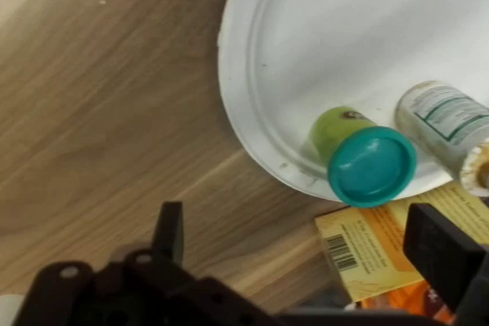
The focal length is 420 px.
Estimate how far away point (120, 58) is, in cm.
24.6
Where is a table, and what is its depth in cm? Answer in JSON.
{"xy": [50, 123], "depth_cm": 26.3}
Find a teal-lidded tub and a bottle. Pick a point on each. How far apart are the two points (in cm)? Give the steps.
Teal-lidded tub: pixel (366, 159), depth: about 23.6 cm
Bottle: pixel (471, 139), depth: about 21.6 cm
Difference across the image: about 4.8 cm
Depth difference = 23.6 - 21.6 = 2.0 cm
Distance = sqrt(difference across the image^2 + depth difference^2) = sqrt(4.8^2 + 2.0^2) = 5.2 cm
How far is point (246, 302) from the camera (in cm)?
9.1
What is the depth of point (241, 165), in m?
0.294
